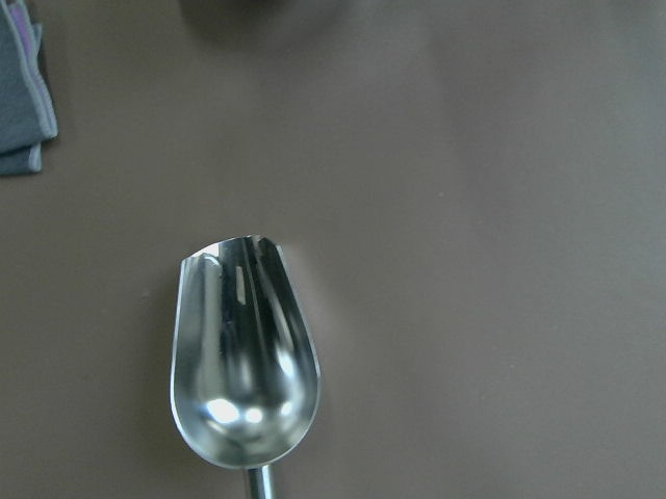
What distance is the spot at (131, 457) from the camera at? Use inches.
13.7 inches.
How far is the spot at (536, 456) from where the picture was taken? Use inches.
12.1 inches.
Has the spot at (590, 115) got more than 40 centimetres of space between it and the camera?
No.
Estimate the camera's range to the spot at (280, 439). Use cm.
30.9 centimetres.
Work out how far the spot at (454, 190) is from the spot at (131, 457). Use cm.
29.8 centimetres.
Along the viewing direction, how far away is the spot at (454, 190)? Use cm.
31.7 centimetres.
